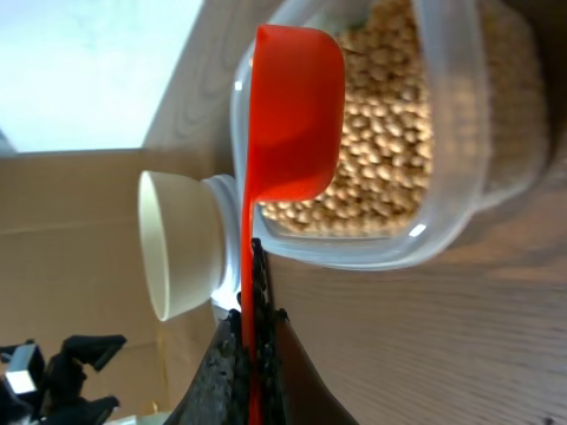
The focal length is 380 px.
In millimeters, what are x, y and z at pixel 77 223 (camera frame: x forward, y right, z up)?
(1078, -612, -33)

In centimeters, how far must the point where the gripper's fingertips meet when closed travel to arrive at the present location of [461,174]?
7.6

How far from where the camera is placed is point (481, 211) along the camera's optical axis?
184 mm

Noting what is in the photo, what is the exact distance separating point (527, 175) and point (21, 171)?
1223mm

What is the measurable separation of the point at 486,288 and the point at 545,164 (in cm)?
6.1

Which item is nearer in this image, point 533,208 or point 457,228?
point 457,228

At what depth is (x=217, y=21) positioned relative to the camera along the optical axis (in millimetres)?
455

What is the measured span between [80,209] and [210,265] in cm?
88.5

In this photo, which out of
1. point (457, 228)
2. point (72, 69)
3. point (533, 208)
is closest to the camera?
point (457, 228)

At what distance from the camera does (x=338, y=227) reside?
19.1 cm

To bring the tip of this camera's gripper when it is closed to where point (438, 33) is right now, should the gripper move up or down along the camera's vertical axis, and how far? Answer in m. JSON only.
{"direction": "up", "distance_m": 0.084}

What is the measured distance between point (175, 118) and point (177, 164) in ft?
0.286

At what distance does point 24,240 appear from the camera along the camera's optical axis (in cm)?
101.8

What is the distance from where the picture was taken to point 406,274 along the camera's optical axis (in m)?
0.228

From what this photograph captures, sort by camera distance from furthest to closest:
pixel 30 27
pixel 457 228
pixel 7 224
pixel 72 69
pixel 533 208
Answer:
pixel 7 224 > pixel 72 69 > pixel 30 27 > pixel 533 208 > pixel 457 228

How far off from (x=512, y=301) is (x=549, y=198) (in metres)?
0.047

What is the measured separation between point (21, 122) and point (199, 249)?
72.8cm

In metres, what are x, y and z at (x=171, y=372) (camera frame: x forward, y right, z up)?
(1.067, -0.320, -0.457)

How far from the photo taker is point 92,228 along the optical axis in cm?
109.5

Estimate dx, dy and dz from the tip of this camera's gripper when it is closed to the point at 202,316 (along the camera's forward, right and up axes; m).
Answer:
(0.574, -0.134, -0.151)

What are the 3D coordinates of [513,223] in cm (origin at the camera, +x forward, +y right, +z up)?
(17.2, 9.6, -0.5)

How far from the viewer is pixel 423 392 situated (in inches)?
8.85

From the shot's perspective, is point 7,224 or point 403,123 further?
point 7,224

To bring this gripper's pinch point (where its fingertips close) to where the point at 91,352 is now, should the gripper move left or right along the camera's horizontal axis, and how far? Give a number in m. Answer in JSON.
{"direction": "left", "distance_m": 0.263}

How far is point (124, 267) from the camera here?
1123 millimetres

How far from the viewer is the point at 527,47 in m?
0.150
